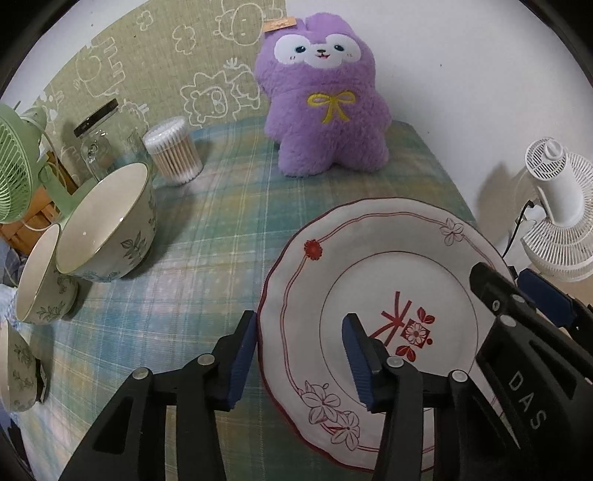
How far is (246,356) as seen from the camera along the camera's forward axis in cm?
8.6

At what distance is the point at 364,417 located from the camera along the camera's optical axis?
9.5cm

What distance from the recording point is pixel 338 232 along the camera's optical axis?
14.7 centimetres

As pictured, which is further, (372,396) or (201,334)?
(201,334)

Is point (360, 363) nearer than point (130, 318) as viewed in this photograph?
Yes

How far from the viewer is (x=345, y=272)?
0.151 metres

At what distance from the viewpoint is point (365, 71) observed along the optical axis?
0.165 m

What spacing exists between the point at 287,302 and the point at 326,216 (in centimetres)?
6.4

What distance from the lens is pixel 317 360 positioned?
0.113 meters

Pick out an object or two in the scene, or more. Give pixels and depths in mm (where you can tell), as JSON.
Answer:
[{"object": "green fan", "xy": [16, 166]}, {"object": "plaid tablecloth", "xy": [208, 236], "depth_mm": 193}, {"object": "white plate", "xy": [370, 266], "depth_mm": 154}, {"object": "cotton swab tub", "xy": [172, 149], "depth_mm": 204}, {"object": "glass jar", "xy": [98, 140]}, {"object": "purple plush toy", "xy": [326, 99], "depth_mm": 170}]

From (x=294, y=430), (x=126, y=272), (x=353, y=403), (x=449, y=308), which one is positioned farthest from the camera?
(x=126, y=272)

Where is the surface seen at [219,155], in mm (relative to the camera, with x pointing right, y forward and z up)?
(-106, 268, 136)

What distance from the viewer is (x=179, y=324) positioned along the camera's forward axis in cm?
15.1

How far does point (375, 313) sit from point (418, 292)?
0.036m

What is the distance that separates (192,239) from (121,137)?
17.8cm

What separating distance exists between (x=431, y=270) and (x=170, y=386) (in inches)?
6.68

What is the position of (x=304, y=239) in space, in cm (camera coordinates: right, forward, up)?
(0.3, 14.1, 1.2)

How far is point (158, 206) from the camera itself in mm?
229
